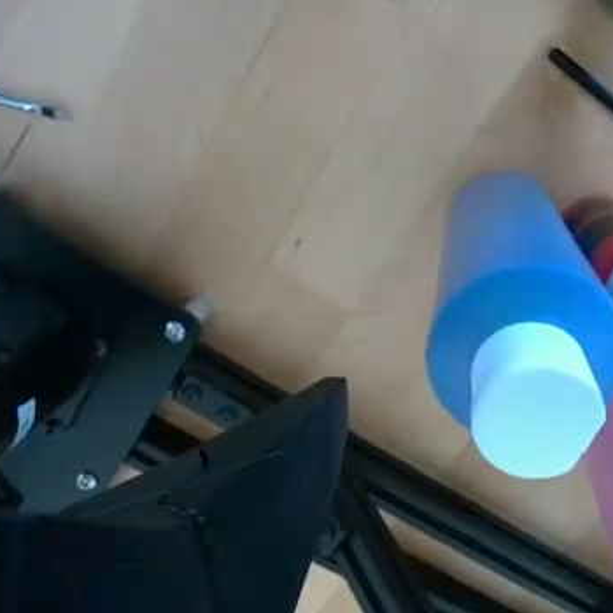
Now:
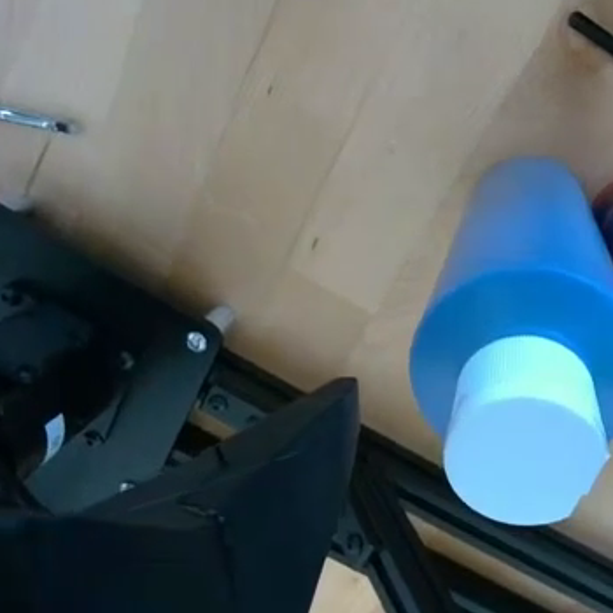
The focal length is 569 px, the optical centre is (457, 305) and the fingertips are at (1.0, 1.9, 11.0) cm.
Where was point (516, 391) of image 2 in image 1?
[536, 364]
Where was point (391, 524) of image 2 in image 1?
[362, 515]
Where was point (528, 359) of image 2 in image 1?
[541, 340]
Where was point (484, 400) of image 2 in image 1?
[508, 370]
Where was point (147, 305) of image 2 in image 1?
[125, 293]
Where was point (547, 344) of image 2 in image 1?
[553, 329]
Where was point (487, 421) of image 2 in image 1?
[510, 388]
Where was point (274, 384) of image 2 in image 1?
[247, 377]
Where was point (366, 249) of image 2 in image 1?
[349, 250]
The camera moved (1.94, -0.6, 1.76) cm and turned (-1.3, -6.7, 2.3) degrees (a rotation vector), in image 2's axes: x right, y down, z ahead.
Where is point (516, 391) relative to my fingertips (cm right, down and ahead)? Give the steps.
Match in image 1: (536, 364)
Lens distortion: small
With the camera's turn undone = (536, 364) rotated by (1.3, 6.7, -2.3) degrees = (607, 348)
Shift in x = 607 - 516 = 91 px
Pixels from centre = 607 - 457 = 150 px
Depth = (focal length × move right - pixels from centre × move ahead) / shift = (569 × 1.94 - 150 × 1.76) / 91 = (1103.86 - 264) / 91 = 839.86 / 91 = 9.2 cm
Right of the camera = (x - centre x) × depth / focal length = (516 - 457) × 9.2 / 569 = 1.0 cm
Down from the camera = (y - centre y) × depth / focal length = (391 - 305) × 9.2 / 569 = 1.4 cm
Offset = (right, down, depth) - fingertips = (1.0, 1.4, 9.2) - (1.0, 1.9, 11.0) = (0.0, -0.5, -1.8) cm
Between the fingers? maybe
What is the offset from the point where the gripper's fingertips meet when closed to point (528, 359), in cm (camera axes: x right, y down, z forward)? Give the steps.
Match in image 1: (541, 340)
Lens distortion: small
With the camera's turn undone = (541, 340) rotated by (1.3, 6.7, -2.3) degrees = (611, 323)
Shift in x = 611 - 528 = 83 px
Pixels from centre = 611 - 457 = 154 px
Depth = (focal length × move right - pixels from centre × move ahead) / shift = (569 × 1.94 - 154 × 1.76) / 83 = (1103.86 - 271.04) / 83 = 832.82 / 83 = 10.0 cm
Right of the camera = (x - centre x) × depth / focal length = (528 - 457) × 10.0 / 569 = 1.2 cm
Down from the camera = (y - centre y) × depth / focal length = (359 - 305) × 10.0 / 569 = 0.9 cm
Offset = (right, down, depth) - fingertips = (1.2, 0.9, 10.0) - (1.0, 1.9, 11.0) = (0.2, -1.0, -1.0) cm
Between the fingers? maybe
